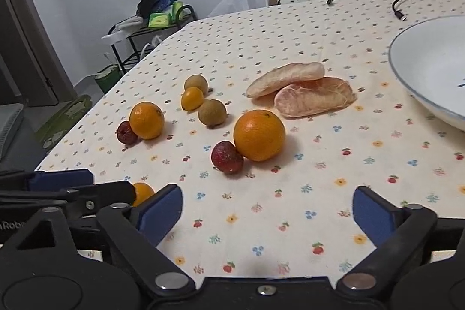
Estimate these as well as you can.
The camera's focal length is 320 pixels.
A gripper closing on the red fruit seen at [225, 157] needs an opening of about 2.8 centimeters.
To grasp the large orange seen at [258, 130], the gripper must open about 4.1 centimeters.
The large orange seen at [258, 130] sits 24.5 centimeters from the camera.
The large orange seen at [258, 130] lies at a distance from the red fruit seen at [225, 157] of about 3.4 centimeters.
